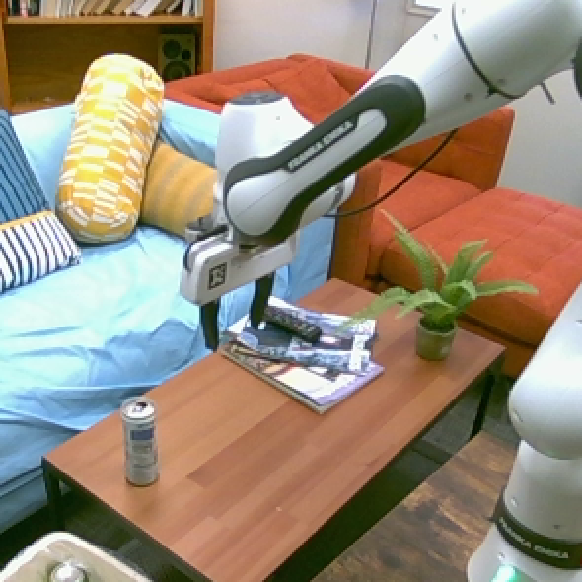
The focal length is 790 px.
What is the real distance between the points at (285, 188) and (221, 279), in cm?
22.4
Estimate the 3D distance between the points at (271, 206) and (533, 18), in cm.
29.8
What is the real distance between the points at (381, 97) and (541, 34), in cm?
14.2
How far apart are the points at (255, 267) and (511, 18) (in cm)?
47.1
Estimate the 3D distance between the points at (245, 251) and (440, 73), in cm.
37.6
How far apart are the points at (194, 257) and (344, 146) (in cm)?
27.5
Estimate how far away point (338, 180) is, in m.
0.800
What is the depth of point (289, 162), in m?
0.815
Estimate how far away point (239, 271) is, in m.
1.051
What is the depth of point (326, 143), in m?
0.784
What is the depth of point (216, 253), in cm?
99.9
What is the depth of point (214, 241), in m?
1.007
